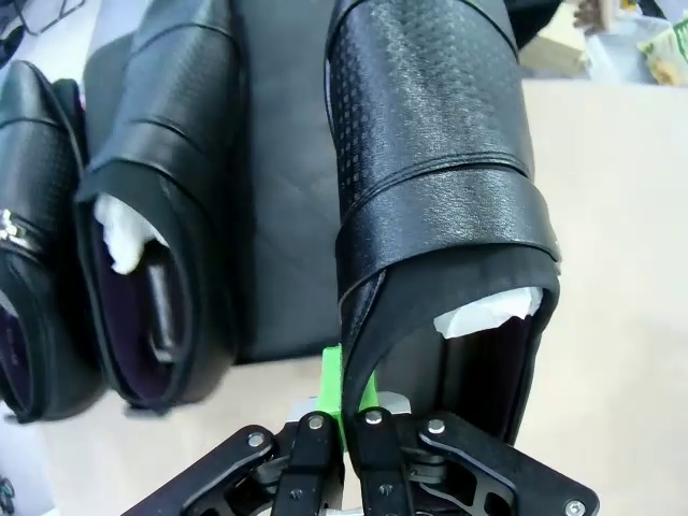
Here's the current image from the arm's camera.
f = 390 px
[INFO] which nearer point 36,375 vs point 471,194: point 471,194
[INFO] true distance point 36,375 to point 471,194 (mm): 249
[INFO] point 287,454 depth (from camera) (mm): 95
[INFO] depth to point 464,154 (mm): 101
